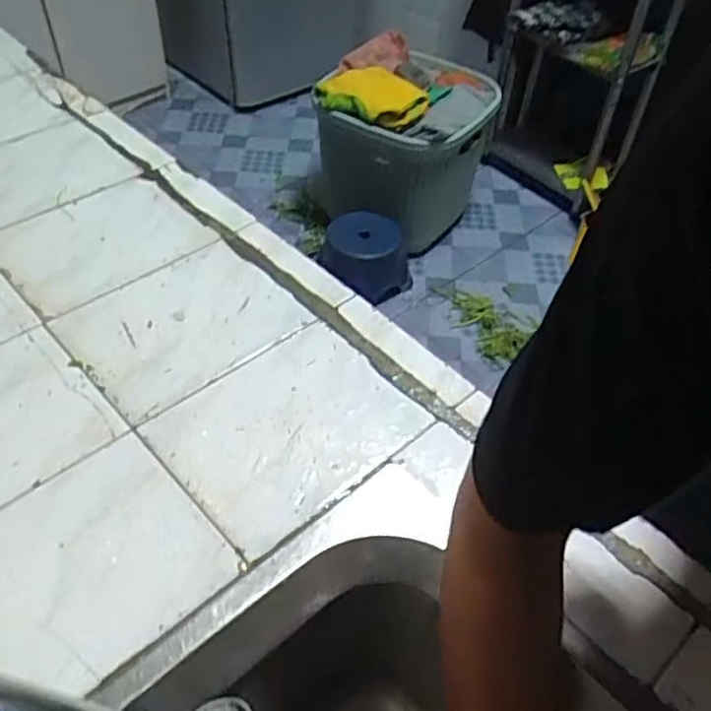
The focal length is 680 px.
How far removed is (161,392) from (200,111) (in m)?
1.787

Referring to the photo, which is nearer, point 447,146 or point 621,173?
point 447,146

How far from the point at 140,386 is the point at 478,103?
1269mm

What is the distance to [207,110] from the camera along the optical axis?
2.129 m

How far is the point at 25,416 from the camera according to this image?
1.719 ft

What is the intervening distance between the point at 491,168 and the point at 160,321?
159.6 centimetres

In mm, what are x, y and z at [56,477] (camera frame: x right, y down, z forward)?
(-217, 88, 491)

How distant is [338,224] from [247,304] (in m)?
0.994

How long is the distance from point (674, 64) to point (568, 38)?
267 mm

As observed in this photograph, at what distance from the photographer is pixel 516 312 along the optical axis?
1636mm

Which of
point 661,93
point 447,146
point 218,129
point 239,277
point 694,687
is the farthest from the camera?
point 218,129

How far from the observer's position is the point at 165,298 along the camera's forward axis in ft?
2.000

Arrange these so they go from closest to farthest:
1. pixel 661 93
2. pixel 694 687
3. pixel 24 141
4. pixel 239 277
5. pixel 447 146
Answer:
pixel 694 687
pixel 239 277
pixel 24 141
pixel 447 146
pixel 661 93

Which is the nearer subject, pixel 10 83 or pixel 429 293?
pixel 10 83

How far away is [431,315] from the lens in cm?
161.6

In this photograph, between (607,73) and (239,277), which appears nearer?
(239,277)

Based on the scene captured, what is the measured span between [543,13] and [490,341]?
2.866ft

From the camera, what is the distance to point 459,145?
1.576 m

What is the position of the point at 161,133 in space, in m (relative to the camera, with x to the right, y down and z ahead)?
(-0.581, -0.663, 2.024)

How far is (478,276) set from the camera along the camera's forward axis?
5.655 ft

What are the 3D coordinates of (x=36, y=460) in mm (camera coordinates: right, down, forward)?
(-234, 77, 497)

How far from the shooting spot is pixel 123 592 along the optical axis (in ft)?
1.434

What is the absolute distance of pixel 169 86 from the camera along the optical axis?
216.7 centimetres
